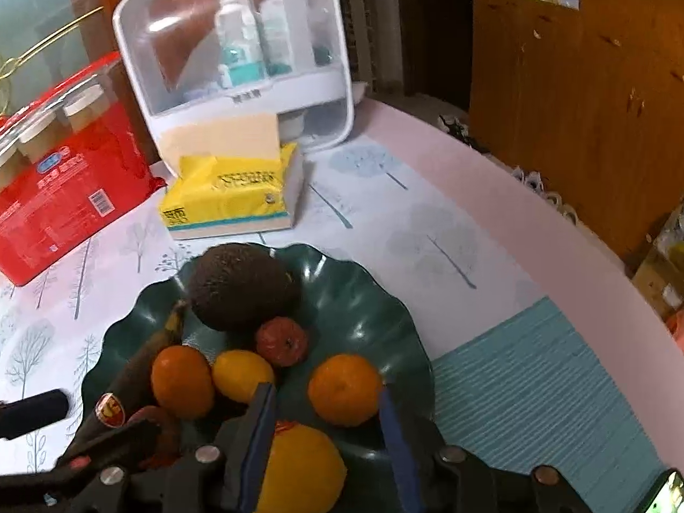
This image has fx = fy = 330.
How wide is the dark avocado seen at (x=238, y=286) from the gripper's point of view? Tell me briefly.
7.4 centimeters wide.
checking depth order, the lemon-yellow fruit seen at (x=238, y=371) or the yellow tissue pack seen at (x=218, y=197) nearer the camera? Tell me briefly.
The lemon-yellow fruit is nearer the lens.
